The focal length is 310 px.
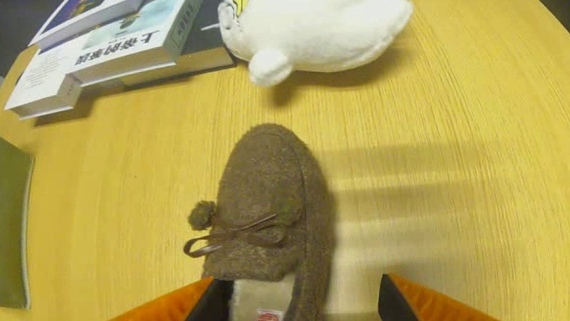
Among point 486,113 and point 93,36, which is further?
point 93,36

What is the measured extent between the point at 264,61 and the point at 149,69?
15.6 centimetres

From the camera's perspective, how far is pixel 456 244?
208 millimetres

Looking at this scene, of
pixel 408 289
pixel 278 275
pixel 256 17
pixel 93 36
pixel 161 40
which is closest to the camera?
pixel 408 289

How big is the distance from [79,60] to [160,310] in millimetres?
380

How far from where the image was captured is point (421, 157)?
0.25 metres

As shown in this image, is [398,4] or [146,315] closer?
[146,315]

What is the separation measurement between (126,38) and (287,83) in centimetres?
20.6

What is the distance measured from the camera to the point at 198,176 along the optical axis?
0.29 meters

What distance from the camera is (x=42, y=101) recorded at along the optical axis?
1.067 feet

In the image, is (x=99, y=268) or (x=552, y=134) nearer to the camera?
(x=552, y=134)

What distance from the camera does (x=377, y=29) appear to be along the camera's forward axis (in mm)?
219

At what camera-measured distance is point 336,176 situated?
0.26 metres

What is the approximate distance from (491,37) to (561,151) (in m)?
0.18

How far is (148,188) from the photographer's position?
0.964 feet

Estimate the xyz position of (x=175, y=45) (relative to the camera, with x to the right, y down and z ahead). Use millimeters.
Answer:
(-123, -144, 305)

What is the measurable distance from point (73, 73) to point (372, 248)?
0.41m

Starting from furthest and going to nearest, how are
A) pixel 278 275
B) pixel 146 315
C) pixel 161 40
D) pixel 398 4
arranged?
1. pixel 161 40
2. pixel 398 4
3. pixel 278 275
4. pixel 146 315

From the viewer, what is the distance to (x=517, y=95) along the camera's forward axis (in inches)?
9.75

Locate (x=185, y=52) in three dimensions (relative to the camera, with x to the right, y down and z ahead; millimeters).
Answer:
(-113, -138, 316)

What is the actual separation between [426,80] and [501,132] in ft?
0.32

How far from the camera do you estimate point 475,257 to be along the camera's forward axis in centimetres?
19.8

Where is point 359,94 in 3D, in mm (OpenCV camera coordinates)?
(72, -73, 290)
